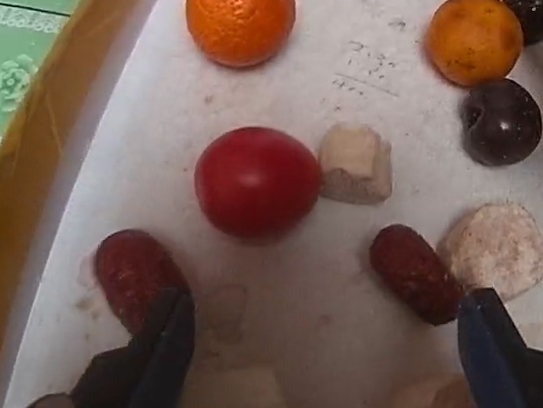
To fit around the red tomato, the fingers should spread 3.3 cm.
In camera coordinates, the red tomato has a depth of 13.4 cm.
